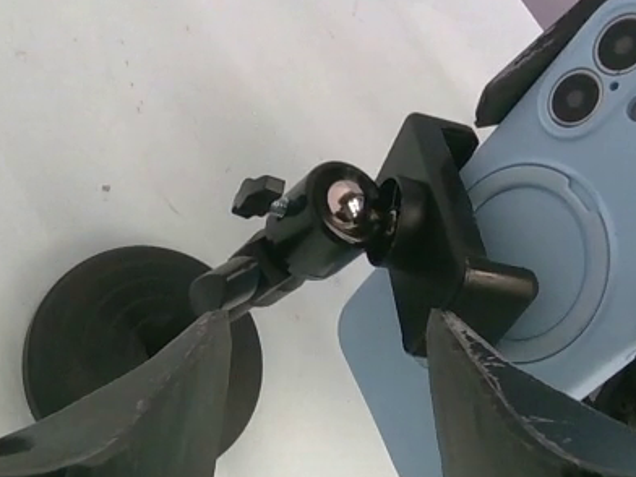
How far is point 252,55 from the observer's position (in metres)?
0.428

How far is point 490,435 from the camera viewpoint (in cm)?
8.8

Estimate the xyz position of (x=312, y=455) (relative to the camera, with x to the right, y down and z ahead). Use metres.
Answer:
(-0.003, 0.114, 0.334)

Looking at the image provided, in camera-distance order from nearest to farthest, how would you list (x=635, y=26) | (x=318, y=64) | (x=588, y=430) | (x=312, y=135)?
(x=588, y=430)
(x=635, y=26)
(x=312, y=135)
(x=318, y=64)

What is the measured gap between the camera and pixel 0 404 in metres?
0.270

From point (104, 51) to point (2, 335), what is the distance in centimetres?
17.5

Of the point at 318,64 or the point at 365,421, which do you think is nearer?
the point at 365,421

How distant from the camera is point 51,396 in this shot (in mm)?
272

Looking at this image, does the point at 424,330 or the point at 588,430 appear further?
the point at 424,330

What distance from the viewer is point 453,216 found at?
0.552 ft

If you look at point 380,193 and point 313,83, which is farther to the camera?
point 313,83

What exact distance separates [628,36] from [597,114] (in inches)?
0.80

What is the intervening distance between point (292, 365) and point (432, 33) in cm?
34.0

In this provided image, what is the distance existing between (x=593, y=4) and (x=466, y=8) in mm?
452

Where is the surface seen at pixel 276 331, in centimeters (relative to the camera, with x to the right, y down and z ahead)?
(-2.3, 5.2, 35.3)

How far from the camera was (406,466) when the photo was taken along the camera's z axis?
19.5cm

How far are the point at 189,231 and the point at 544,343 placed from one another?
227mm

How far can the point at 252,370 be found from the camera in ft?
1.067

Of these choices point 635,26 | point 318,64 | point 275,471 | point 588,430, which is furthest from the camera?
point 318,64

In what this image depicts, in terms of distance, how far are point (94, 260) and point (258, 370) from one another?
0.098 m

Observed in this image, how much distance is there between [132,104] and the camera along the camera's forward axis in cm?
36.4

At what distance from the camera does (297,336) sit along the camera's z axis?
1.177 feet

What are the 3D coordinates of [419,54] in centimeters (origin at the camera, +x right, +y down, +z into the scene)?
(8.5, -15.4, 52.7)
